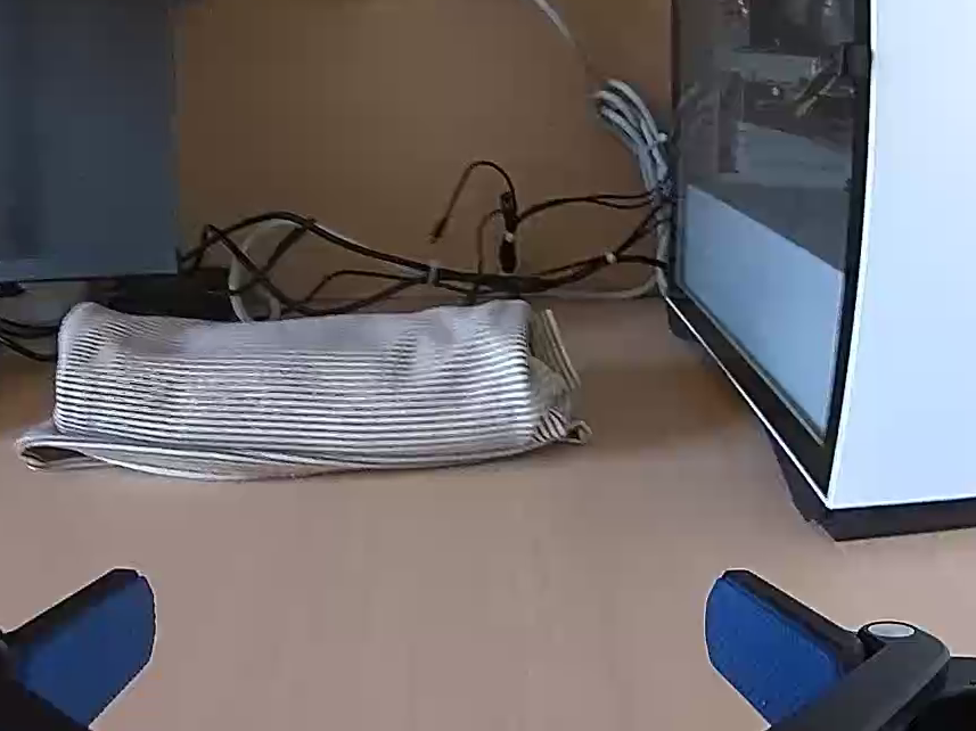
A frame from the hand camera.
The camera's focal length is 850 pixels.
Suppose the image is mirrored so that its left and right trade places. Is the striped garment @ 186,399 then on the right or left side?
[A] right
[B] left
A
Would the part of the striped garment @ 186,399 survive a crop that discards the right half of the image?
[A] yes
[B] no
A
